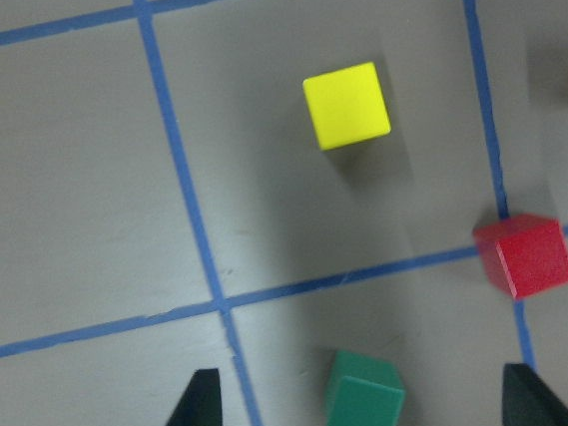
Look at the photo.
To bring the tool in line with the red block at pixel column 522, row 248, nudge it right.
